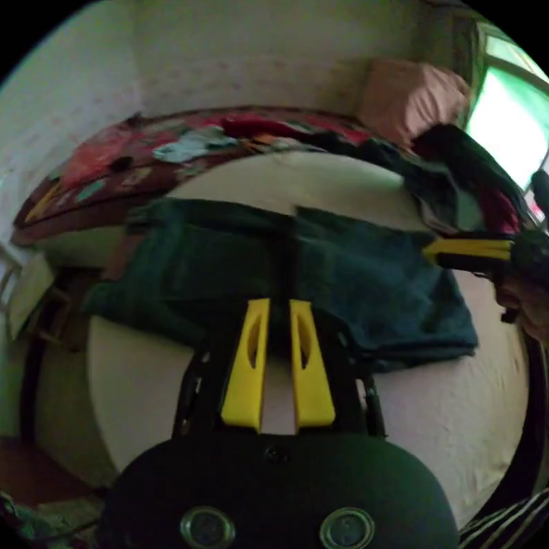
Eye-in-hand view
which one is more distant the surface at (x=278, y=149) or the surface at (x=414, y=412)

The surface at (x=278, y=149).

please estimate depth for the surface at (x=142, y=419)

191 mm.

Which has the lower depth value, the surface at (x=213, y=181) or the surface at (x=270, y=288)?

The surface at (x=270, y=288).

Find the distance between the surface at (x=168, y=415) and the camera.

202 mm.

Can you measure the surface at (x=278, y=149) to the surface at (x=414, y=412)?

941 mm.

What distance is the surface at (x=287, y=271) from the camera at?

314 mm.

